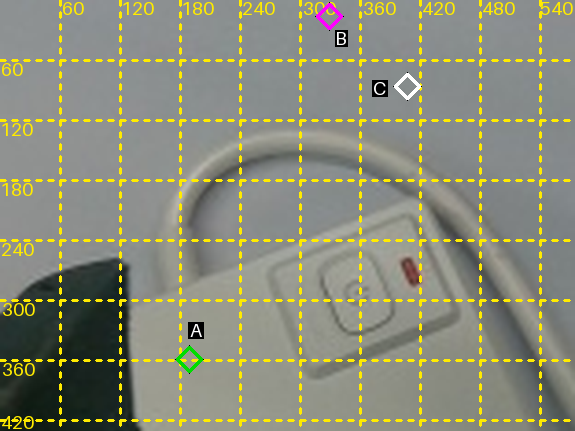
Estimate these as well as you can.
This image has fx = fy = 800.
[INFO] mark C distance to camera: 23.3 centimeters.
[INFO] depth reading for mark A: 18.6 centimeters.
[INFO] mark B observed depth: 24.4 centimeters.
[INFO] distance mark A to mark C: 10.2 centimeters.
